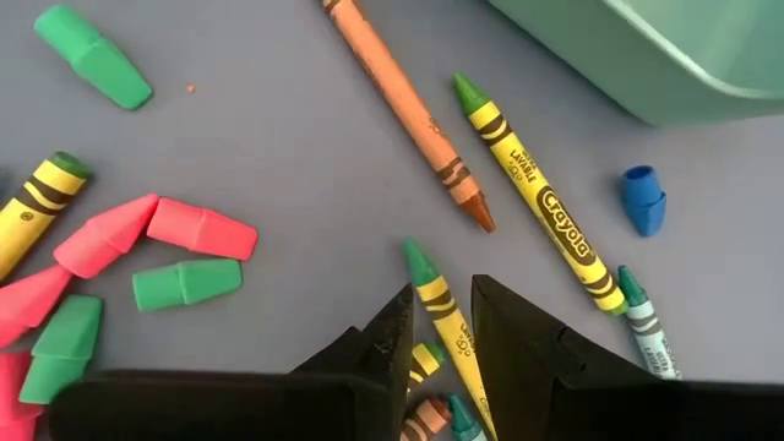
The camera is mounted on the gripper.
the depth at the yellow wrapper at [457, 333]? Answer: Approximately 11.7cm.
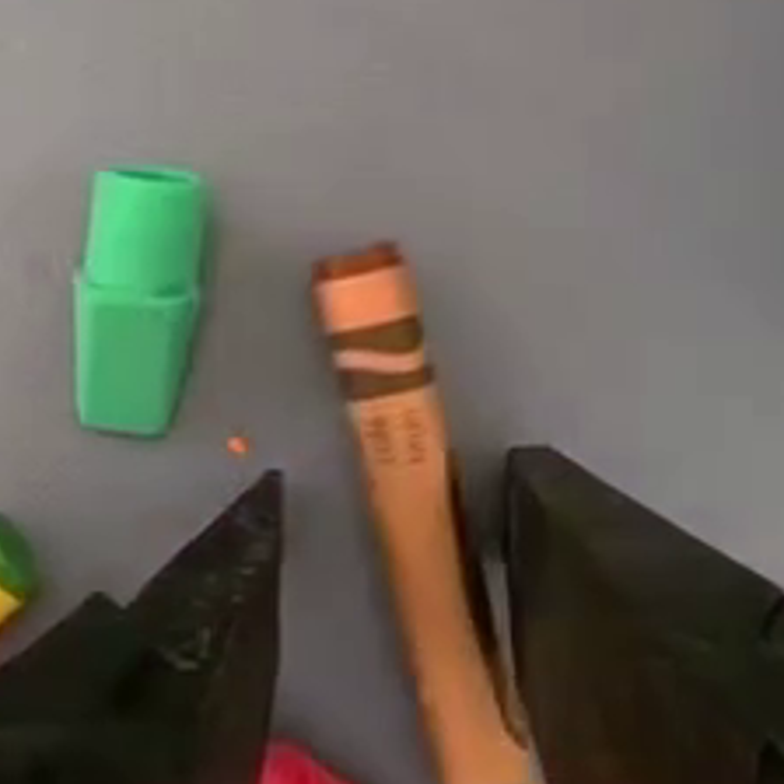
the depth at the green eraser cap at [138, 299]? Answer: Approximately 9.3cm.
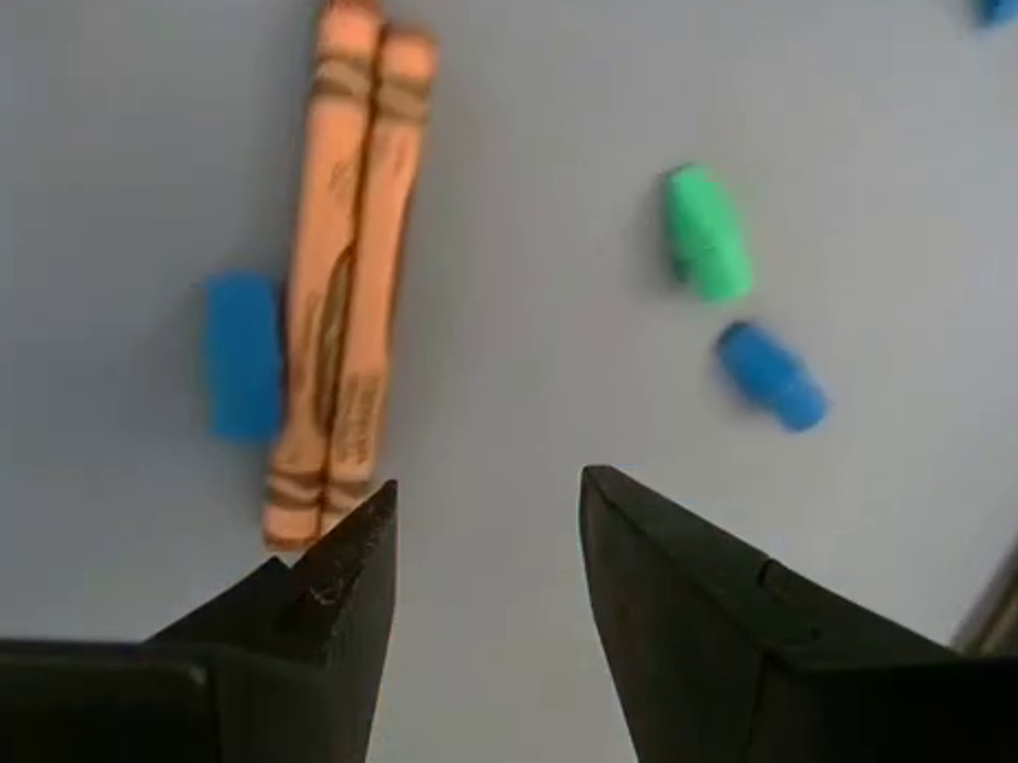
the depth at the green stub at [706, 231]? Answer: Approximately 13.1cm.
